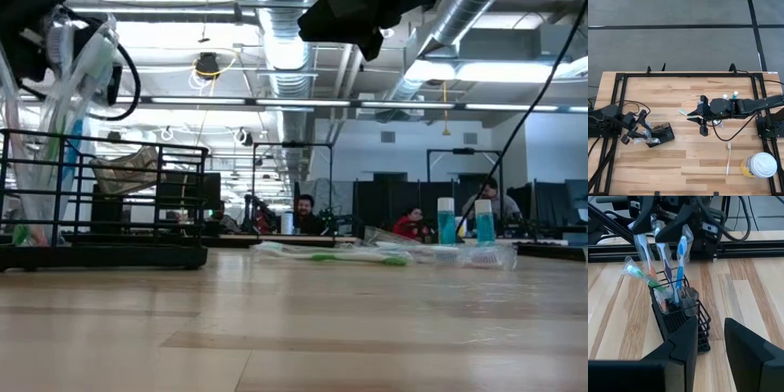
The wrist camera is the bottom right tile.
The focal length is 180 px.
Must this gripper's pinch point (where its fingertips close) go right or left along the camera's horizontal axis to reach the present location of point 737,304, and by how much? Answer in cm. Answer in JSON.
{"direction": "right", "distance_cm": 11.3}

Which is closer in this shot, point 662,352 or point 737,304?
point 662,352

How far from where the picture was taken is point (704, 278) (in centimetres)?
50.4

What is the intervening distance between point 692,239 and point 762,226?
9.111ft

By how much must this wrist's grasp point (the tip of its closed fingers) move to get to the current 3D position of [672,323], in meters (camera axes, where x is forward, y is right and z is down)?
(0.217, -0.040, 0.035)

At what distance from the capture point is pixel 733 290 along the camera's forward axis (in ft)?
1.526

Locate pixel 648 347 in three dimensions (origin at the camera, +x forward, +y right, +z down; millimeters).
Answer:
(361, -76, 108)

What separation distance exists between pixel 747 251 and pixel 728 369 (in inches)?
15.15

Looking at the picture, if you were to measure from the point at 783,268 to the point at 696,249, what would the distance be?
0.899 feet

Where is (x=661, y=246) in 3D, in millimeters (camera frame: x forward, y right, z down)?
(285, -38, -75)

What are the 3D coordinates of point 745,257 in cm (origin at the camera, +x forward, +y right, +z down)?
(56.3, 19.2, -11.9)

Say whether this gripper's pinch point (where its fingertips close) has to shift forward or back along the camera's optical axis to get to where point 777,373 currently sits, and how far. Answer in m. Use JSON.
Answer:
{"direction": "back", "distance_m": 0.060}

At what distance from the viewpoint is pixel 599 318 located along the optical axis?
1.371ft

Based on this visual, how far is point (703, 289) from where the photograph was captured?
0.472 m

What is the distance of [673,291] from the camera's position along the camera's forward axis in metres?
0.346

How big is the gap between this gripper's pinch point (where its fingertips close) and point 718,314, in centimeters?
31.1

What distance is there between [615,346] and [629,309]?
97 millimetres

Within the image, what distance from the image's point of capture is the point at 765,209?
3016mm

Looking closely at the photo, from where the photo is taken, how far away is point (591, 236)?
1.081 metres

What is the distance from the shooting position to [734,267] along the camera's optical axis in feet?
1.754

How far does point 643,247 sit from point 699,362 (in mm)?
239

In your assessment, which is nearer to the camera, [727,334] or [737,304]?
[727,334]

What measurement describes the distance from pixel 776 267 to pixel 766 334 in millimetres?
250

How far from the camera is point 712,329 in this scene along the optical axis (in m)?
0.383

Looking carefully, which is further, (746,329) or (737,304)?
(737,304)

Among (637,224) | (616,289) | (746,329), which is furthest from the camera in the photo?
(616,289)

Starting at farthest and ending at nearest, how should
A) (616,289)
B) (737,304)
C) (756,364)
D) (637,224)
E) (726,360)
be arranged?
(616,289) > (737,304) > (726,360) > (637,224) > (756,364)
